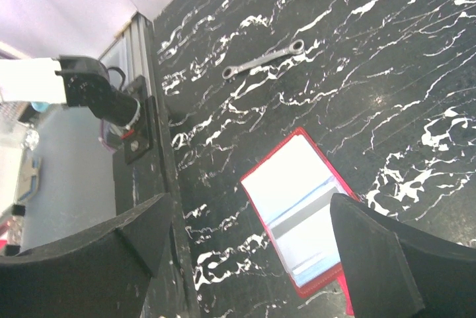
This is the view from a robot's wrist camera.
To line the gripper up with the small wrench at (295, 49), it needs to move 6 cm right.
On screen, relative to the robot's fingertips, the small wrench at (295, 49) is higher.
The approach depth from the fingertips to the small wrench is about 28 cm.
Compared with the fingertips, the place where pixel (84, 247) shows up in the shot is lower.
